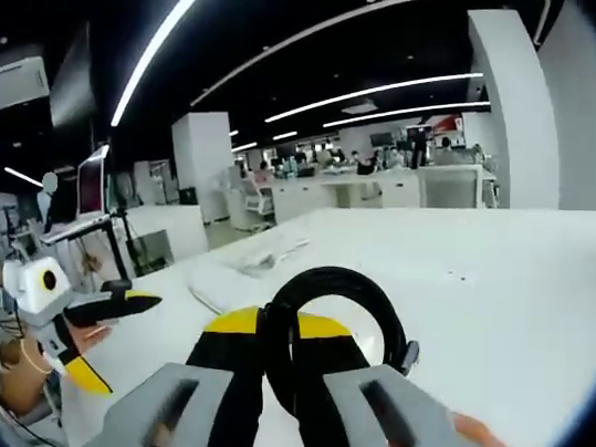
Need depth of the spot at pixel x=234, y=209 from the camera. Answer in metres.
3.80
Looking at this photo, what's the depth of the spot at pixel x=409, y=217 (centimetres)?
82
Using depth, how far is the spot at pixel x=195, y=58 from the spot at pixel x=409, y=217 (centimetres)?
338
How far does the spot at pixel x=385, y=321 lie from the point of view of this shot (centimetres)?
12
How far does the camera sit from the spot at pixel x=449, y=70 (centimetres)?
287
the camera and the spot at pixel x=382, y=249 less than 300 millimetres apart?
No
